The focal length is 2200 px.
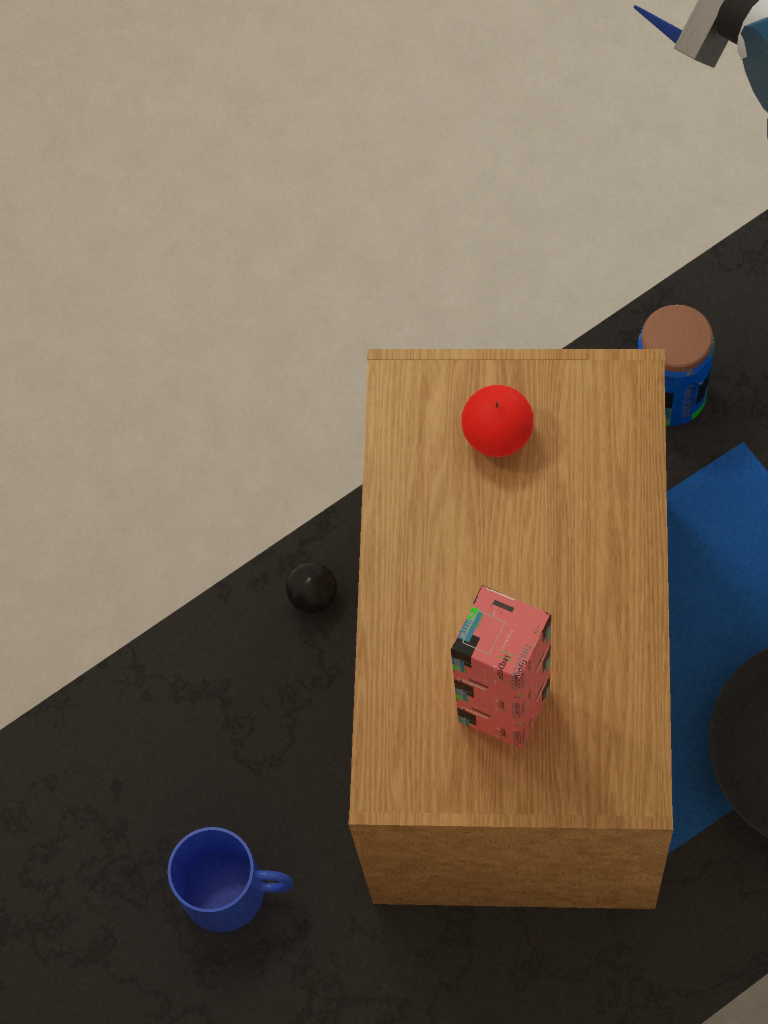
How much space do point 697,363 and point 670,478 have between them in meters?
0.164

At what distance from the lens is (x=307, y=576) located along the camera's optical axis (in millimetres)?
2408

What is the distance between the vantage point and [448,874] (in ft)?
7.174

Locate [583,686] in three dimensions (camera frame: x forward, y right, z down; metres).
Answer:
(2.054, 0.186, 0.163)

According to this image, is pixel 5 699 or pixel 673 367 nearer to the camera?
pixel 673 367

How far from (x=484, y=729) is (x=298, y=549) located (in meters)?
0.514

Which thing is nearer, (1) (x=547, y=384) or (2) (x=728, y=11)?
(1) (x=547, y=384)

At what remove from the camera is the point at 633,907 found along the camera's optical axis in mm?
2296

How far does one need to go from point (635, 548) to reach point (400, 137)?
1.703 metres

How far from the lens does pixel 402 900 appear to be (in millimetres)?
2302

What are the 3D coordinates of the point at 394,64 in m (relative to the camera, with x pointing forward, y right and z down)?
(3.716, 0.018, -0.756)

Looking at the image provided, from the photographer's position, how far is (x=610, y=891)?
2232 millimetres

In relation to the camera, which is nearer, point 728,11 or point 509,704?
point 509,704

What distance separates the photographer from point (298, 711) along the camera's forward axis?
2.409 m

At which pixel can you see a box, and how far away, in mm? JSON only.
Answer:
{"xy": [502, 666], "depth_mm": 1849}

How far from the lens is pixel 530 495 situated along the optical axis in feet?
6.995

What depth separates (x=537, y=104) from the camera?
3.667 metres

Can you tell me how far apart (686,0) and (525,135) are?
0.378m
